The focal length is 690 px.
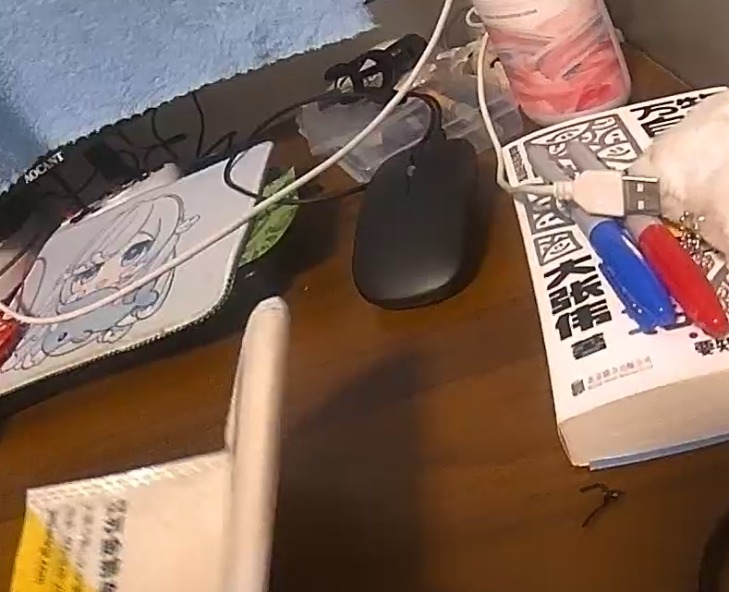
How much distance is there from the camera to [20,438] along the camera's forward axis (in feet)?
1.199

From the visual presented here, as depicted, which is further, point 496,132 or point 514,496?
point 496,132

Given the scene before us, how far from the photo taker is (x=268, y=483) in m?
0.122

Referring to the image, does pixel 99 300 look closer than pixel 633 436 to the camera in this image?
No

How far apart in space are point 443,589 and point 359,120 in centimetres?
32.2

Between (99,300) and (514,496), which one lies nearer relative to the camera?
(514,496)

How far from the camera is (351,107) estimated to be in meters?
0.461

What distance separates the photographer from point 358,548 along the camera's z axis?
0.684 feet

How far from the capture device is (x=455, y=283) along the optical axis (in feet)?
0.950

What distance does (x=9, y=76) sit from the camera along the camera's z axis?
0.441m

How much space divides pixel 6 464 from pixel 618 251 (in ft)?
1.105

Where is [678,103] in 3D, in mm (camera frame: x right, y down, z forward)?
(150, -97, 295)

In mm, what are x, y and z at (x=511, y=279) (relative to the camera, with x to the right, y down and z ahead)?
(62, -9, 286)

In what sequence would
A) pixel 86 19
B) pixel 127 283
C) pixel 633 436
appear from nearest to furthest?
pixel 633 436 → pixel 127 283 → pixel 86 19

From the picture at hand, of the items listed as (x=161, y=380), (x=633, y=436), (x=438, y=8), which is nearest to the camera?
(x=633, y=436)

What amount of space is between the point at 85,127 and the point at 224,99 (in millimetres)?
131

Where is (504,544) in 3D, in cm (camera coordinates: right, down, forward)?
(4.2, 6.9, 18.7)

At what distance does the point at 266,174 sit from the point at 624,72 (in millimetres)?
217

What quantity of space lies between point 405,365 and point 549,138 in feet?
0.437

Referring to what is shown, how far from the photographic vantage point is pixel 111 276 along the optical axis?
399mm

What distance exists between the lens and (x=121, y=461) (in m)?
0.301

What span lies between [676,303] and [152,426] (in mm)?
237

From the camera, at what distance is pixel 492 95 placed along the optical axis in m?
0.393
